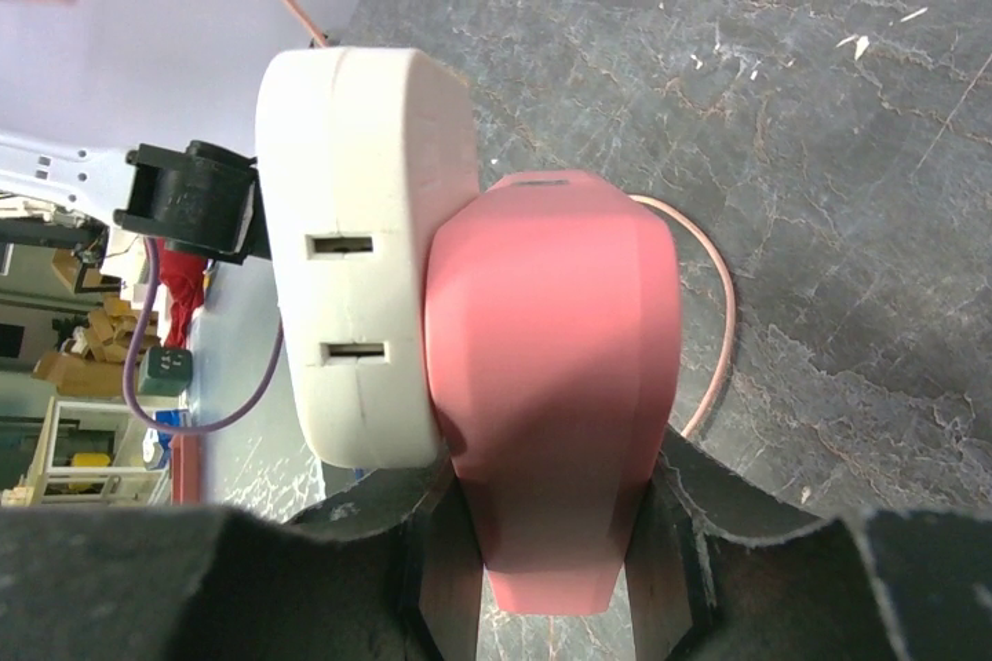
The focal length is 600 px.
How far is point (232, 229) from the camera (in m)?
0.47
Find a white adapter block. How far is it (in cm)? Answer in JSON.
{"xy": [353, 262], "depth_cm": 6.8}
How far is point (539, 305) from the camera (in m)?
0.07
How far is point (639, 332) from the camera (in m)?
0.07
